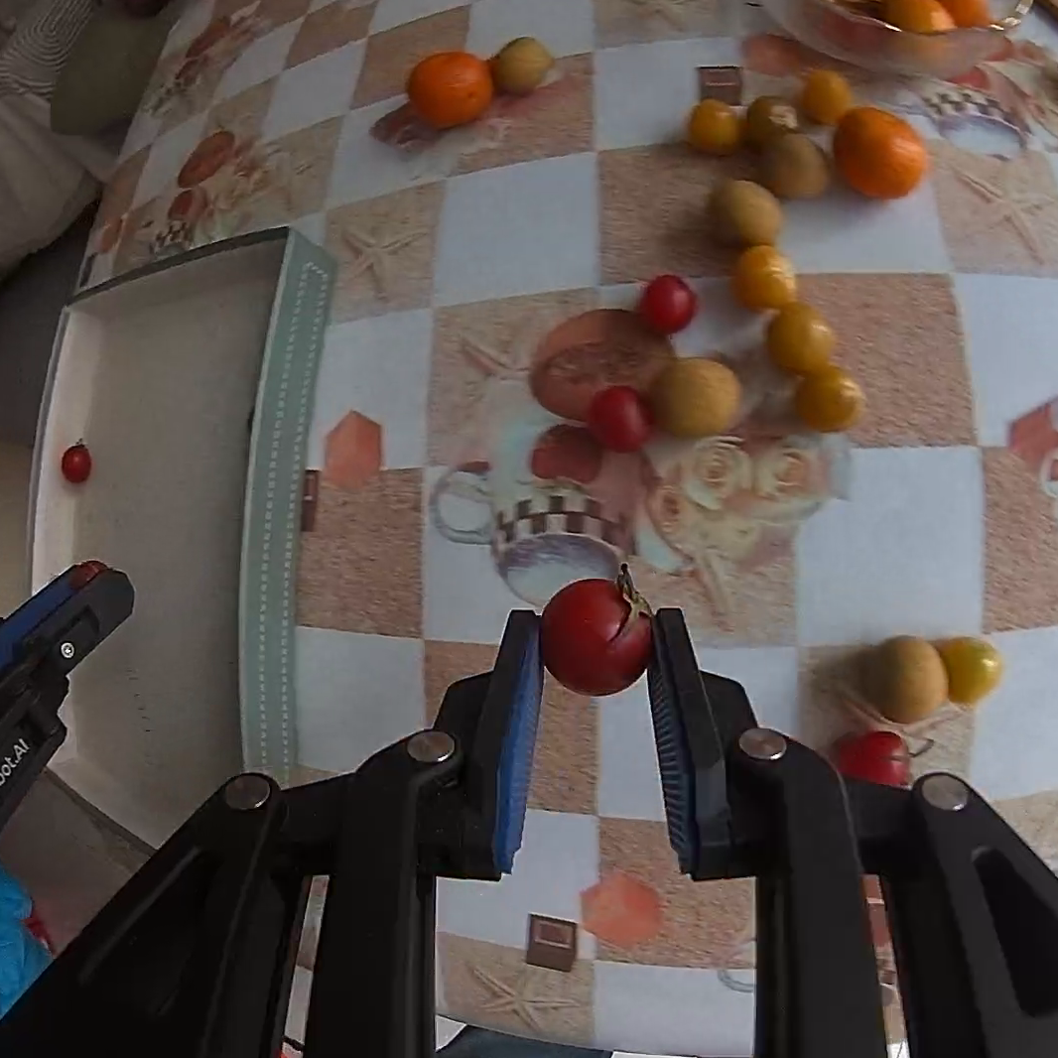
> the red tomato @ <593, 630>, width
[centimetres]
2.0
> How far off is the large orange @ <879, 155> from the red tomato @ <593, 630> in centimetres?
18.1
> What's the z-distance of the red tomato @ <593, 630> from the camera in centimetres?
10.5
